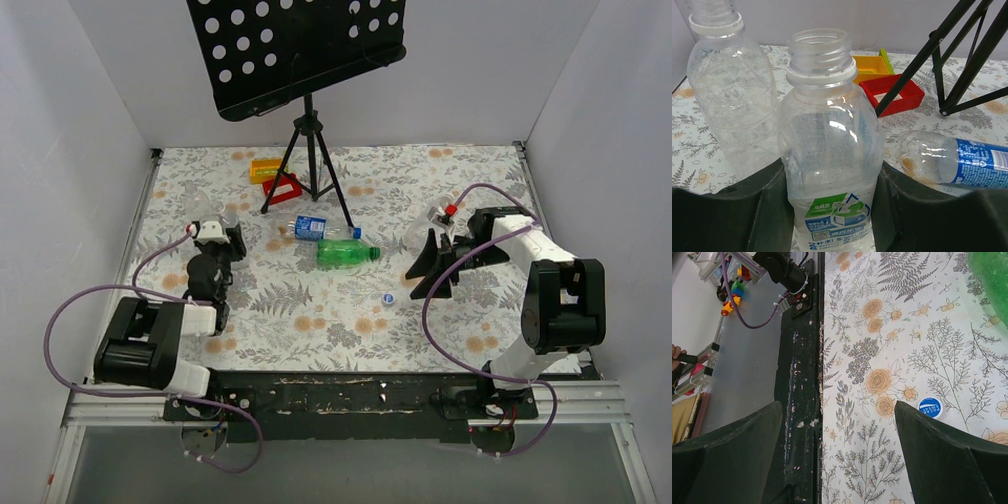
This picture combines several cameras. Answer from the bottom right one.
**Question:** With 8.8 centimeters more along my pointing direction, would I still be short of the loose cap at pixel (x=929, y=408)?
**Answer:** No

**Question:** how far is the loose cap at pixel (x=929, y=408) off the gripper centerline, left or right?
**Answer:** Maybe 106 millimeters right.

